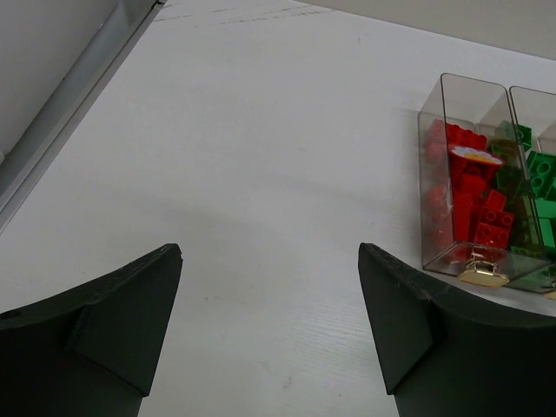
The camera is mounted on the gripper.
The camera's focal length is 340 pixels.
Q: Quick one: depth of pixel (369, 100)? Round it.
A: Its depth is about 0.44 meters.
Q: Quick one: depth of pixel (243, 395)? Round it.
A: Its depth is about 0.26 meters.
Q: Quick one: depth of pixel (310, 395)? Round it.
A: Its depth is about 0.27 meters.
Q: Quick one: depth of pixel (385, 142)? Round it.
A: Its depth is about 0.41 meters.
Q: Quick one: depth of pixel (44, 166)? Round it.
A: Its depth is about 0.35 meters.
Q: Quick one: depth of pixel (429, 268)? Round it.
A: Its depth is about 0.33 meters.
